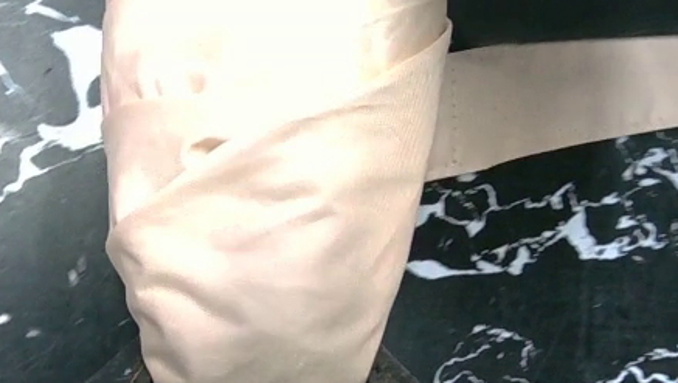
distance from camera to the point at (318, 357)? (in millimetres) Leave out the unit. 103
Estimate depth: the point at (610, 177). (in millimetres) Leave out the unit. 200
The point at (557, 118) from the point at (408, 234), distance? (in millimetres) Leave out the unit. 97
